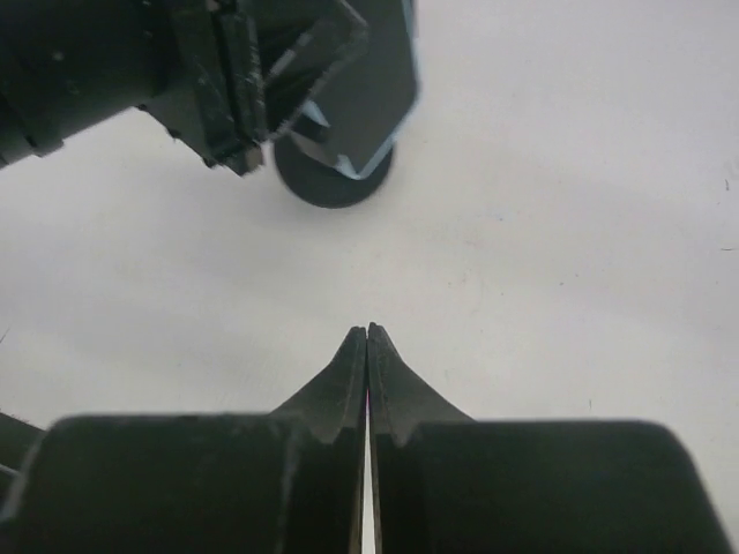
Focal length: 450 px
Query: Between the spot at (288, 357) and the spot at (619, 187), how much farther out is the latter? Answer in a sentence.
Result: Seen from the camera, the spot at (619, 187) lies further off than the spot at (288, 357) by about 2.2 in.
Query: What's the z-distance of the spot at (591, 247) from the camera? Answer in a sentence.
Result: The spot at (591, 247) appears at a camera distance of 15.9 in.
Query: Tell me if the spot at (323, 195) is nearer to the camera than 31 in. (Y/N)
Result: Y.
